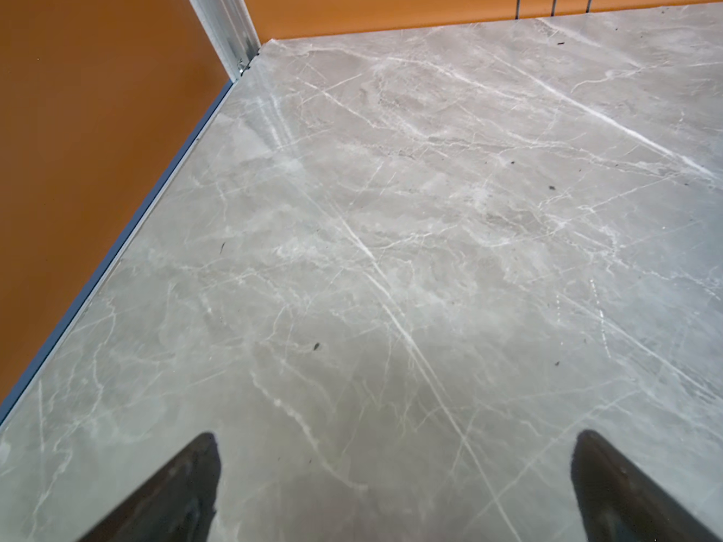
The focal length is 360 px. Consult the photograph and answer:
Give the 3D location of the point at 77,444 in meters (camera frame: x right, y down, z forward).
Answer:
(-0.145, 0.083, 0.213)

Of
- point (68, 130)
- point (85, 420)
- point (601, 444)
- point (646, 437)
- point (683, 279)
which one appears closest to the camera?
point (601, 444)

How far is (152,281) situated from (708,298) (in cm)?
32.8

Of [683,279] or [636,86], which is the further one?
[636,86]

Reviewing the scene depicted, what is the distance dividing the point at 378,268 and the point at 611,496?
0.160 metres

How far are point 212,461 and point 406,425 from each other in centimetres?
10.0

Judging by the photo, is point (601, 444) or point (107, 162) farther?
point (107, 162)

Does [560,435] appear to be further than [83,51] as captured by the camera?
No

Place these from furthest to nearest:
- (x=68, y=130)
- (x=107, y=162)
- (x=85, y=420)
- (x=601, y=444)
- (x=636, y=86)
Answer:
(x=107, y=162) → (x=68, y=130) → (x=636, y=86) → (x=85, y=420) → (x=601, y=444)

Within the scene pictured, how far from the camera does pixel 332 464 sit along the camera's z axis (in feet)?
0.573

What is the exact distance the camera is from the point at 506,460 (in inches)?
6.16

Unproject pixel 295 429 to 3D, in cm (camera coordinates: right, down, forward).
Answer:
(-3.1, 7.1, 18.7)

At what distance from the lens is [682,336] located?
16.1cm

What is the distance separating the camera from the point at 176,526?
0.274 feet

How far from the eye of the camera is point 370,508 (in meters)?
0.162

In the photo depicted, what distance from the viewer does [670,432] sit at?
5.71 inches

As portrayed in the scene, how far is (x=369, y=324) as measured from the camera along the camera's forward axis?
0.207 m

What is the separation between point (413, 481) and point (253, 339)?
0.112 metres

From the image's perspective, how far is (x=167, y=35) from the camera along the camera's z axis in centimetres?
39.0

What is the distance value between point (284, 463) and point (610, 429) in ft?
0.480

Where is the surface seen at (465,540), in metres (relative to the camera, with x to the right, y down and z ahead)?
(0.042, 0.099, 0.147)

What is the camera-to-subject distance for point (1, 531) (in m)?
0.199
